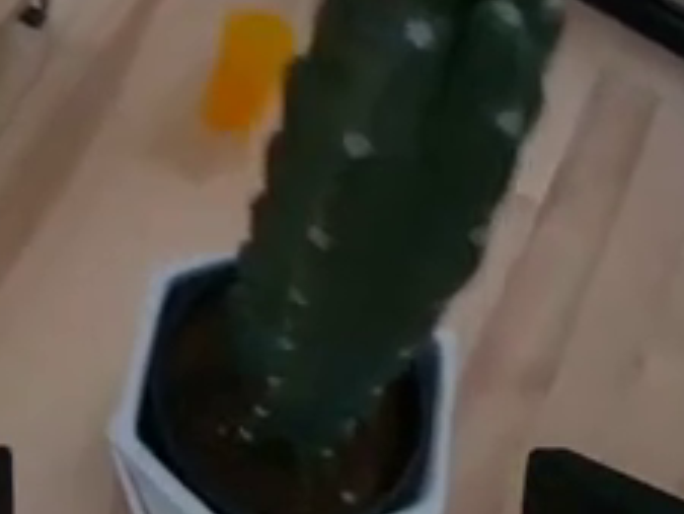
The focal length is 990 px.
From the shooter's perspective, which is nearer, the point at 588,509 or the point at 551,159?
the point at 588,509

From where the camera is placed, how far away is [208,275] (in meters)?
0.396

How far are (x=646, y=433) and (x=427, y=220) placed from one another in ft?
1.340

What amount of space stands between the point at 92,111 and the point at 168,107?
0.148ft

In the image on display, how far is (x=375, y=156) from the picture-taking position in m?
0.219

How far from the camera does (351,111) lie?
0.719 ft

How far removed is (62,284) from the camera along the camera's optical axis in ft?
1.689

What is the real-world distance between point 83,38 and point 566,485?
533 mm

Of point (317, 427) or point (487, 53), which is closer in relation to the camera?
point (487, 53)

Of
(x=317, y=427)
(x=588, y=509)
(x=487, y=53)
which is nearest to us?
(x=588, y=509)

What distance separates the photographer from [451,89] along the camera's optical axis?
213 millimetres

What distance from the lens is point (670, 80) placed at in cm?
71.0

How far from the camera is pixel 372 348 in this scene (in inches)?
11.21

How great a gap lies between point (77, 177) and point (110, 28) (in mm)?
103

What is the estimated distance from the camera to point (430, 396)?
407mm

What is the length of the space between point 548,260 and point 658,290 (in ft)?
0.239

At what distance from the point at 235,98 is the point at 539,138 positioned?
20.7cm

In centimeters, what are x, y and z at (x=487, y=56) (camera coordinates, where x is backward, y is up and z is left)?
(-20.8, 4.0, -2.8)

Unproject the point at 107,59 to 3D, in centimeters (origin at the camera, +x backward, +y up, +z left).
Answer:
(-57.9, 11.7, 14.0)

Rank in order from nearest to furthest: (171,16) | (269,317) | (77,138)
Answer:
(269,317), (77,138), (171,16)

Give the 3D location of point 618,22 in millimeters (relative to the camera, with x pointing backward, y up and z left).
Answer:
(-716, 158, -184)

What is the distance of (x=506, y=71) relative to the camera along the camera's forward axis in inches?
8.24
